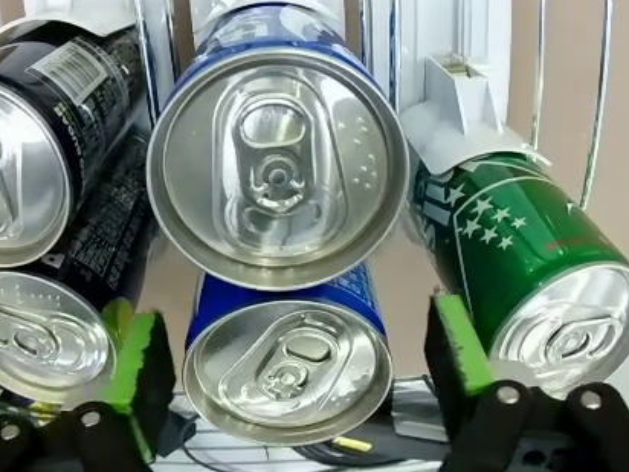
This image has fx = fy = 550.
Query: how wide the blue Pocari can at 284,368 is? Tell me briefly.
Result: The blue Pocari can at 284,368: about 1.9 inches.
